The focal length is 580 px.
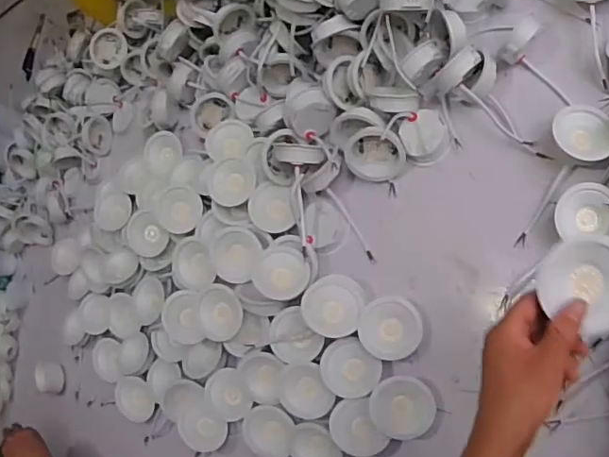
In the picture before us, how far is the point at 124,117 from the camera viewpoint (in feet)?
3.333

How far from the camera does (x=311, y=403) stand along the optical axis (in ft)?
2.309

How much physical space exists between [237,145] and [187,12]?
9.86 inches

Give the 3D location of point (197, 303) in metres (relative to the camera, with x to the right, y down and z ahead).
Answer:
(-0.146, 0.100, 0.760)

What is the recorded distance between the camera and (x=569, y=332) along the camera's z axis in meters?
0.360

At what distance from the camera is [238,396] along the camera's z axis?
2.475ft

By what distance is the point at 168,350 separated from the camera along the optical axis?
82.9 cm

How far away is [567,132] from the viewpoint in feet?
1.847

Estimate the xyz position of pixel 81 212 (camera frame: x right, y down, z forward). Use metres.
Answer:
(-0.436, -0.014, 1.066)

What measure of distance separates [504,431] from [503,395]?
0.025 meters

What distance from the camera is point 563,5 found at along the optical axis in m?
0.612

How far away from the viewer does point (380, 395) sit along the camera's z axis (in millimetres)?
621

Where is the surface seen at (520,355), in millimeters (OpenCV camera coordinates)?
(139, 88, 364)

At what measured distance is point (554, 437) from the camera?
54.5 cm
